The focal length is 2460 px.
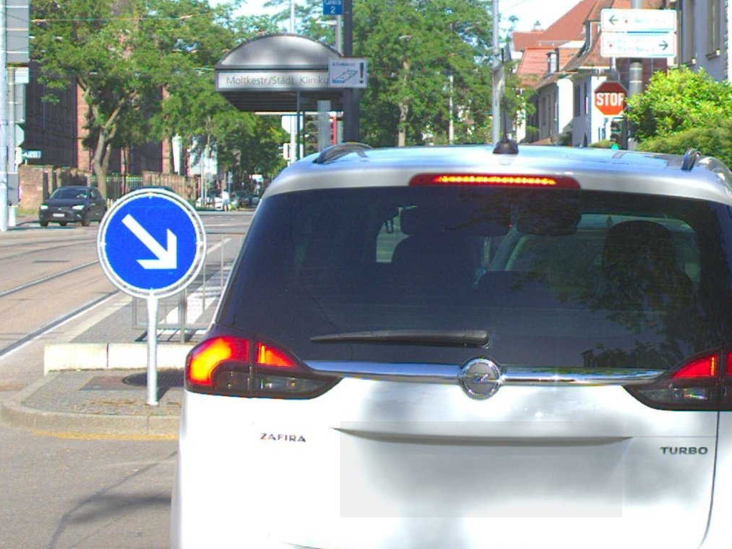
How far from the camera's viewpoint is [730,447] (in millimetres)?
6210

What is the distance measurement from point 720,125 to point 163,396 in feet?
140

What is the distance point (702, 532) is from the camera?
626 centimetres

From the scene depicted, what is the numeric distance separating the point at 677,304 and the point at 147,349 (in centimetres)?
1182

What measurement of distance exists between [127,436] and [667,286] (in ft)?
28.9

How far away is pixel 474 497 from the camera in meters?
6.26

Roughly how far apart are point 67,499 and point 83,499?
85 mm

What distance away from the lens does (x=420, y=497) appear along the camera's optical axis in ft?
20.7

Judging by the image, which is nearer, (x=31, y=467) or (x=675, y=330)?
(x=675, y=330)

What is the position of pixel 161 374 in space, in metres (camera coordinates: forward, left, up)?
(17.59, 1.46, -0.70)

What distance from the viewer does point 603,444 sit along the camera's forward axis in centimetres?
620

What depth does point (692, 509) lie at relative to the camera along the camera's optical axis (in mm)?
6216

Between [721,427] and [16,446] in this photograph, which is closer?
[721,427]

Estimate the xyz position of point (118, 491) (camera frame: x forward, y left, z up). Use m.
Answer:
(12.14, 1.21, -1.06)

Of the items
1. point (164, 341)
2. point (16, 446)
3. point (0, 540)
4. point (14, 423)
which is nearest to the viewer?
point (0, 540)

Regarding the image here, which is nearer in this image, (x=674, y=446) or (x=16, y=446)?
(x=674, y=446)

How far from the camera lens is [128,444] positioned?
1482cm

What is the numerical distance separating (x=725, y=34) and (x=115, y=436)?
58.1 meters

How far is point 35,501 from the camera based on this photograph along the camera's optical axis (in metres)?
11.7

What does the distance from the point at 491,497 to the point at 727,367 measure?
683 millimetres

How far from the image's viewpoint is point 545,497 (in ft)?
20.5

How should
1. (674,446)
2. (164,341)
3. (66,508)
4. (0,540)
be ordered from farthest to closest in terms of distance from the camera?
1. (164,341)
2. (66,508)
3. (0,540)
4. (674,446)

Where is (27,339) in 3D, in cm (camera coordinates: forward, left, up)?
(2370, 324, -61)
